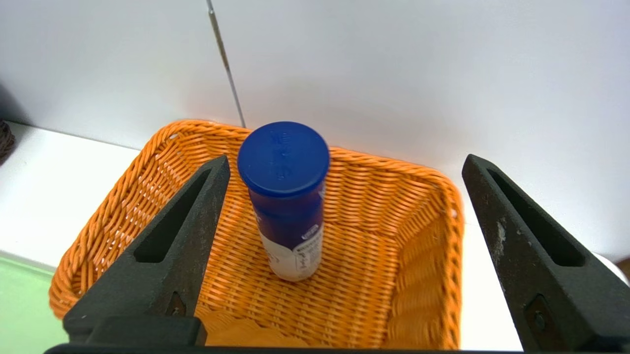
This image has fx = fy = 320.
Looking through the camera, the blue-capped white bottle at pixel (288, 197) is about 6.2 in away.
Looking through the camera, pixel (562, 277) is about 2.8 in away.
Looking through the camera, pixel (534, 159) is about 10.3 in away.
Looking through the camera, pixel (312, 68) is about 9.7 in away.
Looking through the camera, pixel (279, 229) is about 7.7 in away.
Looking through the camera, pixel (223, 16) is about 9.0 in away.
